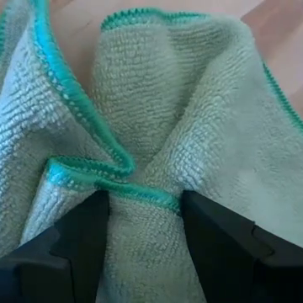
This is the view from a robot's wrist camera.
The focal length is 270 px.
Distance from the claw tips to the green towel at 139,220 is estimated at 1.1 cm.
